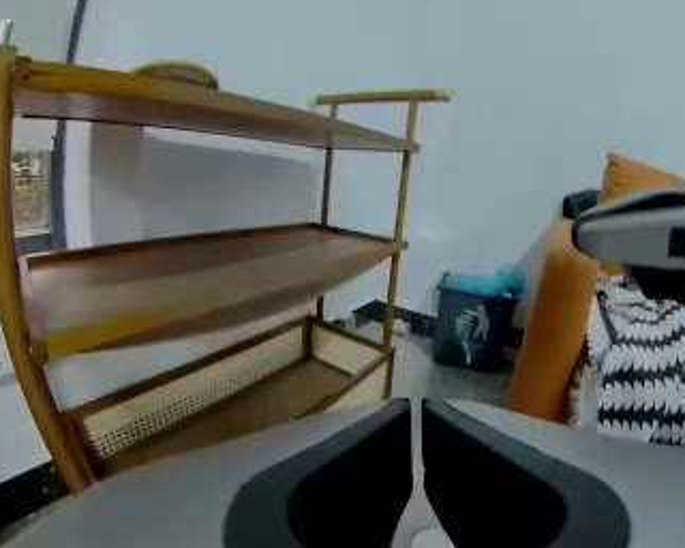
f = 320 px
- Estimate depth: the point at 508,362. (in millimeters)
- Roughly 1066 millimeters
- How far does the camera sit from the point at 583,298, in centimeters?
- Roughly 41.2 centimeters
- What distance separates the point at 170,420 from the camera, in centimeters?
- Roughly 67.3 centimeters
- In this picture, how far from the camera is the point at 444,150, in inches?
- Roughly 43.0 inches
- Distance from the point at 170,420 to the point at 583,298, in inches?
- Roughly 33.1 inches
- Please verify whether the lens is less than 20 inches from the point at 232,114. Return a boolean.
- True
